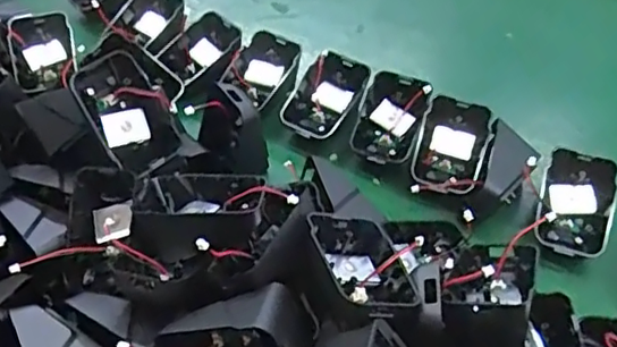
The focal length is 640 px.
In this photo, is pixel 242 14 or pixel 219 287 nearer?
pixel 219 287

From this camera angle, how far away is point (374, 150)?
1.509ft

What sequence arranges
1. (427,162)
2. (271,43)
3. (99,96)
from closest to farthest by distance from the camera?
(99,96)
(427,162)
(271,43)

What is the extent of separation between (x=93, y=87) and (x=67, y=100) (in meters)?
0.027

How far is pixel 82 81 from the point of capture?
371 millimetres

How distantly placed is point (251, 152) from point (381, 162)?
96 mm

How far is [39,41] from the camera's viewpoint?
49.6 centimetres

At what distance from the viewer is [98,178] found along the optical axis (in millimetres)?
362

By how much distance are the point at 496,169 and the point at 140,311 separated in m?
0.235

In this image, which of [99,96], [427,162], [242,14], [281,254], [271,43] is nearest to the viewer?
[281,254]

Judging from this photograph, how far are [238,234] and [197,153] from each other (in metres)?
0.080

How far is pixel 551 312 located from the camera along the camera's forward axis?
341 mm

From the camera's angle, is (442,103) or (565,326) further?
(442,103)

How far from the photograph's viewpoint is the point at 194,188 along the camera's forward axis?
374 millimetres

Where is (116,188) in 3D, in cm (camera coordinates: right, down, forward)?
(-10.8, 0.9, 35.8)

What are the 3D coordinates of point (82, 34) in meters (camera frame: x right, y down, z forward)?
(-0.203, -0.124, 0.573)

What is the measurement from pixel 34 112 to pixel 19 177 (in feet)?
0.134

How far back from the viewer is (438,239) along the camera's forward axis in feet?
1.270

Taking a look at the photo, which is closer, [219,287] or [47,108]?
[219,287]

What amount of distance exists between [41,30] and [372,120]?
26.5cm

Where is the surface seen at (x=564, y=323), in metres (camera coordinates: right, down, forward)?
(0.135, 0.079, 0.336)

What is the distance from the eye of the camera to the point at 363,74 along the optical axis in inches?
18.74

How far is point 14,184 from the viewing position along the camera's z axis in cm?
38.3
